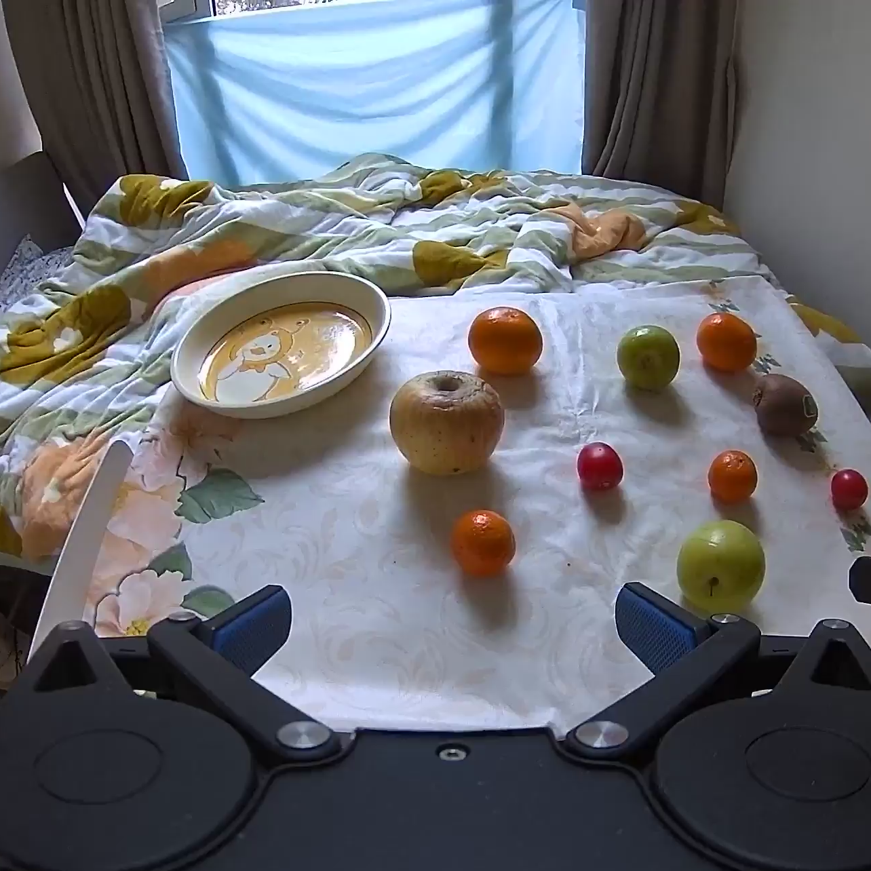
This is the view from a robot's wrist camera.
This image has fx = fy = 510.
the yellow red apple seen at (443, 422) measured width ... 6.9 cm
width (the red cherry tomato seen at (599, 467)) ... 3.0 cm
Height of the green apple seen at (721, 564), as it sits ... 4.5 cm
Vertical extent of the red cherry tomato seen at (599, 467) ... 2.2 cm
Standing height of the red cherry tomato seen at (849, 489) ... 3.3 cm
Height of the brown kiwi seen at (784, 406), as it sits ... 4.4 cm
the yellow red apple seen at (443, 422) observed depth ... 28.9 cm
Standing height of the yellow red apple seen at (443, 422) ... 5.6 cm
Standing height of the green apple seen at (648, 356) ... 4.6 cm
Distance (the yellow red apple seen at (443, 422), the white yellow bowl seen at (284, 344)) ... 19.6 cm
